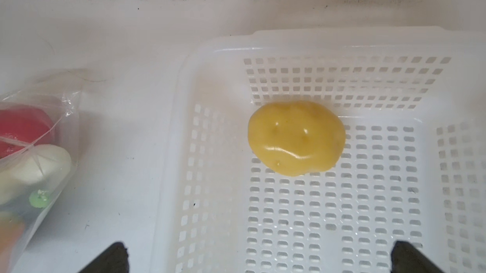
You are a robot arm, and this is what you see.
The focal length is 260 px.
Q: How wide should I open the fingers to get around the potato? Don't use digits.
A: Four inches
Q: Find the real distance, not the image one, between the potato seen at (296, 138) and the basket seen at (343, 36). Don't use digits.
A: Four inches
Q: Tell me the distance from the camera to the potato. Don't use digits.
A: Nine inches
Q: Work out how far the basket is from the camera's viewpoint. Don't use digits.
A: Eight inches
